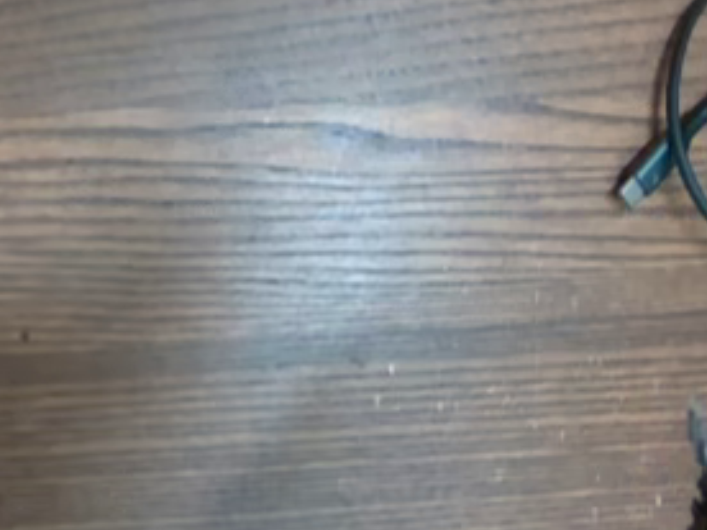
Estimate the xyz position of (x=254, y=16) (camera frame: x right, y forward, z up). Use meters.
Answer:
(-0.032, 0.262, 0.080)

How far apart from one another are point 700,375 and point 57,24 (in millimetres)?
238

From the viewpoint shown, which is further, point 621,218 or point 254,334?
point 621,218

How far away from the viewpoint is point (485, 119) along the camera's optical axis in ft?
0.902

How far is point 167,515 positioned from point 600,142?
0.183m

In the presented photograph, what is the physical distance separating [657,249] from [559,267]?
0.114 feet

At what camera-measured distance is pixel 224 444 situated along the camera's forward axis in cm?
25.7

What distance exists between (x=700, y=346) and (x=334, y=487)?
130mm

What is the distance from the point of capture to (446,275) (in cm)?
27.1

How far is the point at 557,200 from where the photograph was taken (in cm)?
27.9

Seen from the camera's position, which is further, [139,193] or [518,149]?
[518,149]

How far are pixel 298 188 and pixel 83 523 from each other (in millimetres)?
120

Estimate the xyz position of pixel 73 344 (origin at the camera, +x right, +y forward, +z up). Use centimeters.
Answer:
(-8.5, 25.0, -2.4)

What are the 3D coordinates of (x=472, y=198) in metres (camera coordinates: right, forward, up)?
(0.038, 0.273, 0.022)

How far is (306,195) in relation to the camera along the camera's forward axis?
264mm

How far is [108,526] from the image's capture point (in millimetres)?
251

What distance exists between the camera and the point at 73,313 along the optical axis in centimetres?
25.0

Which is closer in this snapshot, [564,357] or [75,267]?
[75,267]

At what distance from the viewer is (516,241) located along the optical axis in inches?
10.85

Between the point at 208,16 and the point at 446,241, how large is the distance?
10.5cm

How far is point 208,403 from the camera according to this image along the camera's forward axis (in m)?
0.257
